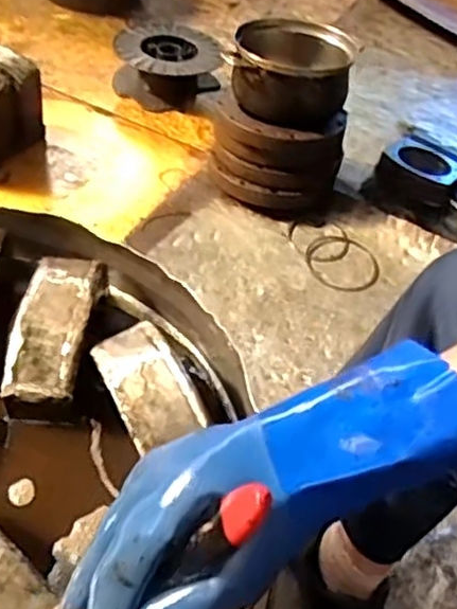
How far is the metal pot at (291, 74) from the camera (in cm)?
132.7
